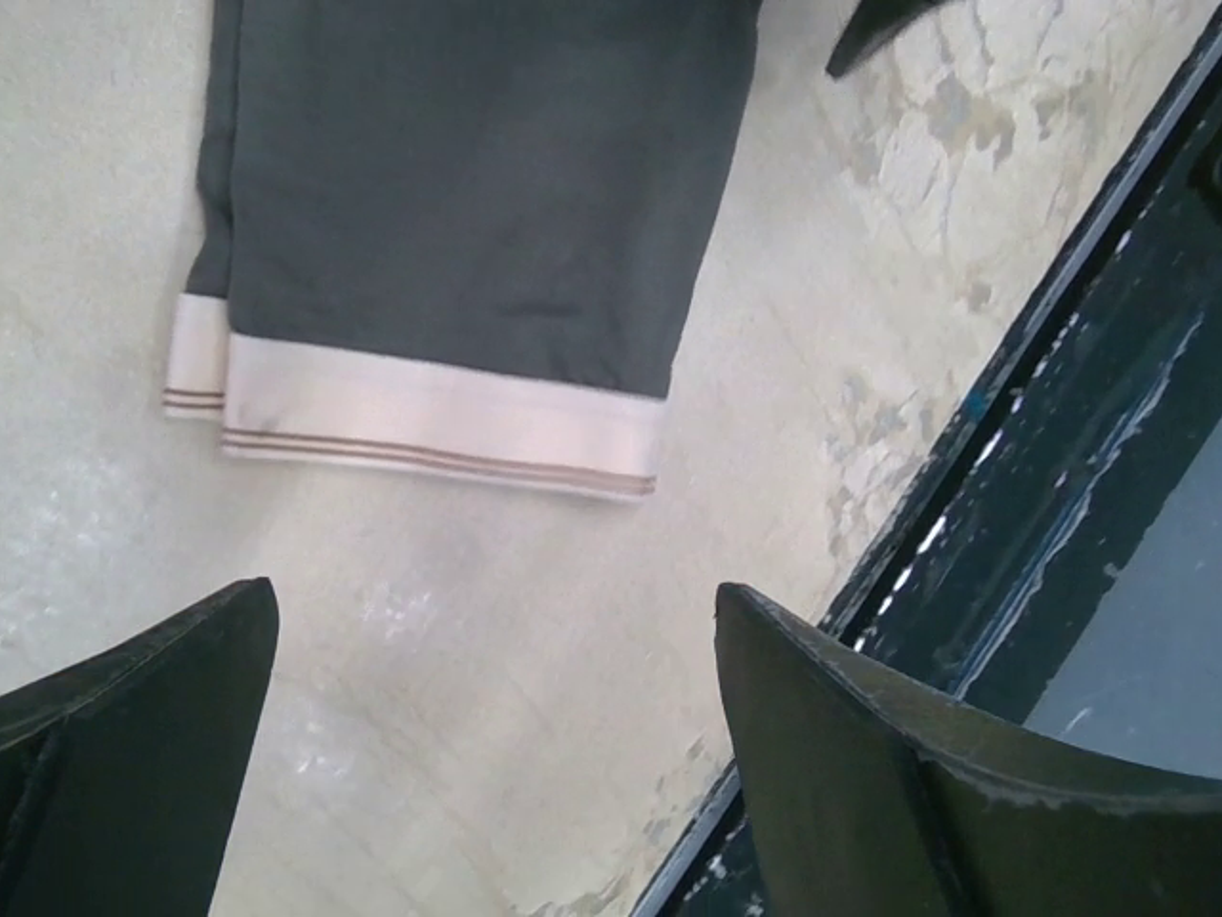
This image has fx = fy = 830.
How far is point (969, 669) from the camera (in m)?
0.370
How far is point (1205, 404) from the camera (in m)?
0.396
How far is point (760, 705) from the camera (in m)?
0.117
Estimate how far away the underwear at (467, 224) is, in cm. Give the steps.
Physical size ≈ 16.6 cm
Endpoints: (200, 195), (703, 251)
Size in the image = sqrt((703 - 200)^2 + (251 - 195)^2) = 506 px
Distance from the camera = focal length * physical size / size in the image = 830 * 16.6 / 506 = 27.2 cm
